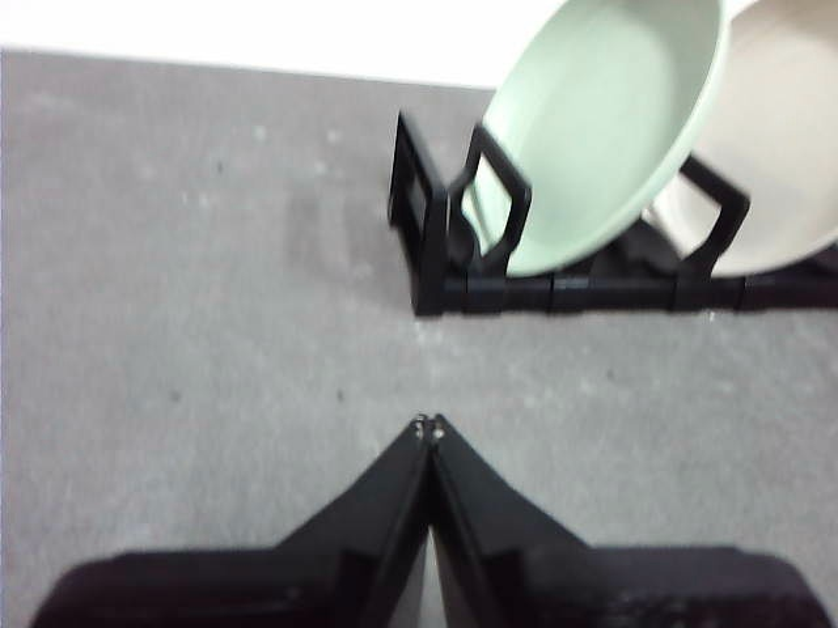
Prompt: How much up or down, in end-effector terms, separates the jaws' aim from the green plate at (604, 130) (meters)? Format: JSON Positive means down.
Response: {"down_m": -0.050}

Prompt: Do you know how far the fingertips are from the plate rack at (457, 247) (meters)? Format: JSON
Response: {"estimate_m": 0.244}

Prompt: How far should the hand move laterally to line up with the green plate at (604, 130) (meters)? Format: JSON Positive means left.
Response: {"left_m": -0.104}

